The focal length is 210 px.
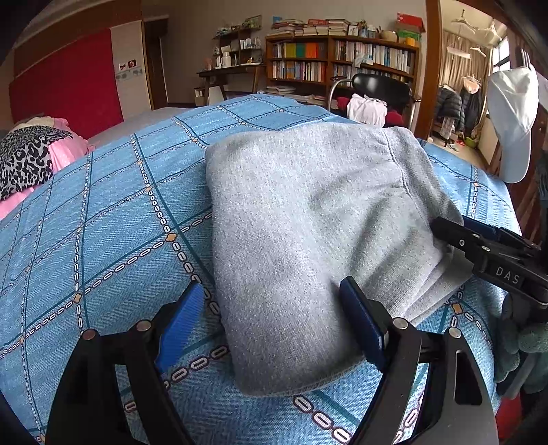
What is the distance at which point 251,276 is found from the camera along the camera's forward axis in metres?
0.11

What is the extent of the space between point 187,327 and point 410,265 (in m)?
0.14

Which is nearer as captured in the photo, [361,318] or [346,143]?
[361,318]

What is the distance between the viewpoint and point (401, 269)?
4.76 inches

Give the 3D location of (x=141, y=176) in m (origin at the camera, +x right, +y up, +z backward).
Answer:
(-0.223, 0.085, -0.305)

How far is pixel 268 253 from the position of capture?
0.393ft

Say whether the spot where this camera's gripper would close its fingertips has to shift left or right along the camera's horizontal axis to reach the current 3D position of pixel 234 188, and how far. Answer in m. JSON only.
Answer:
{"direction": "left", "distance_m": 0.028}

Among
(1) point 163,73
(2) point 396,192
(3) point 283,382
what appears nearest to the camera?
(3) point 283,382

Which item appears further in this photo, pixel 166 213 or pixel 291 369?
pixel 166 213

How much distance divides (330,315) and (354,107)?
126.7 centimetres

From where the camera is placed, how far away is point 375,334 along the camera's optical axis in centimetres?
6.7

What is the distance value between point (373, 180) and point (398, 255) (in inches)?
3.33

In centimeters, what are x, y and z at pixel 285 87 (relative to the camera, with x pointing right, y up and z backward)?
(15.8, 156.7, -201.6)

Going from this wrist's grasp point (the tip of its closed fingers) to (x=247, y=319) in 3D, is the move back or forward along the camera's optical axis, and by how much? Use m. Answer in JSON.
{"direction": "back", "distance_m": 0.035}

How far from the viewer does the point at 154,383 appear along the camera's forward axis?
4.2 centimetres

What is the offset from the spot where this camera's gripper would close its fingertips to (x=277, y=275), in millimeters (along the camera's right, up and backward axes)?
(3, 9, 22)

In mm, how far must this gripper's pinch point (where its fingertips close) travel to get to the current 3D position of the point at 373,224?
90

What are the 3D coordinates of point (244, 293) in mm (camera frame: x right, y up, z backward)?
(-14, -35, -104)

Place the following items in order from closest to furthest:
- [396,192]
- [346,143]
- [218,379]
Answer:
[218,379]
[396,192]
[346,143]

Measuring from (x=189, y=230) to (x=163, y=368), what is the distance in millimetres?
165

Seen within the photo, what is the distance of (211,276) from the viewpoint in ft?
0.54

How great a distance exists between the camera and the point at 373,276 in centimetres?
12.4

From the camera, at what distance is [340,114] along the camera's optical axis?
114.8 centimetres

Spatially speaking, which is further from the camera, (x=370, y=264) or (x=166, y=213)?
(x=166, y=213)

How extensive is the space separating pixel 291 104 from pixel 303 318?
0.63 metres

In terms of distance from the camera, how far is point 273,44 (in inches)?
69.22

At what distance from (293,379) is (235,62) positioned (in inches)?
126.97
